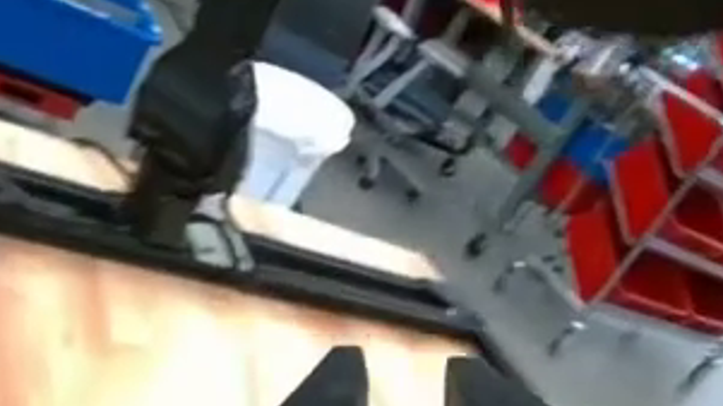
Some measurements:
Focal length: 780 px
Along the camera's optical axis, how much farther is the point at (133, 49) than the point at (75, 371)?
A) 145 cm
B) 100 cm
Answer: A
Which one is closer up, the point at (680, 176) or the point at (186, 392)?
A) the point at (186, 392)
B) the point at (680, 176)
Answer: A
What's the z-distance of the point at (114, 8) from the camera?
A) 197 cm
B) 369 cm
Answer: A
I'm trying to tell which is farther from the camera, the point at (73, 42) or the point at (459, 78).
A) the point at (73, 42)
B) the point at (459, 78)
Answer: B
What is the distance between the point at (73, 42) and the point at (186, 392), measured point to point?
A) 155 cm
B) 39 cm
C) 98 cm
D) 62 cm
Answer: A
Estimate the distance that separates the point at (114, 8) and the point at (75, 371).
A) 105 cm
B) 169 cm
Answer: B
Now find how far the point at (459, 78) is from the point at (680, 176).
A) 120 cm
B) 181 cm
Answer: A
